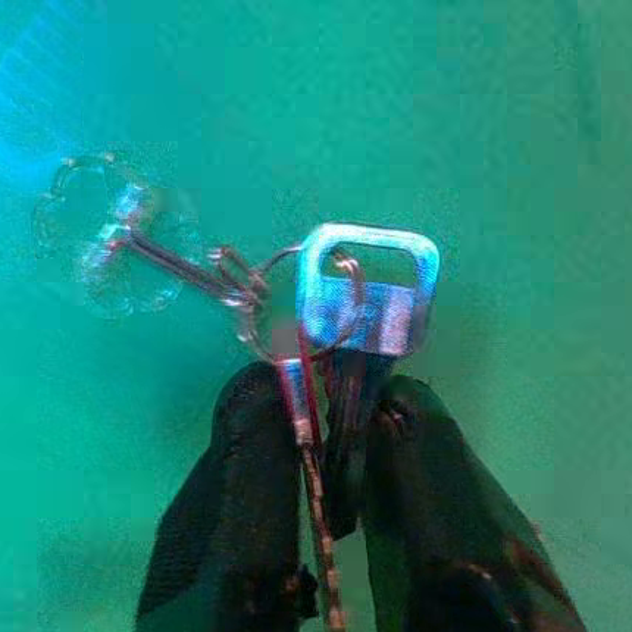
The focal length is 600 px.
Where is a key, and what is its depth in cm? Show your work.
Location: (387, 334)
Opposite edges: (333, 538), (373, 228)
Span in pixels = sqrt((373 - 333)^2 + (538 - 228)^2) = 313 px
Physical span: about 4.8 cm
Depth = focal length * physical span / span in pixels = 600 * 4.8 / 313 = 9.2 cm
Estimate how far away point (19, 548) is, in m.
0.110
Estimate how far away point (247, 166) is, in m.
0.101
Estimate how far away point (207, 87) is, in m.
0.097
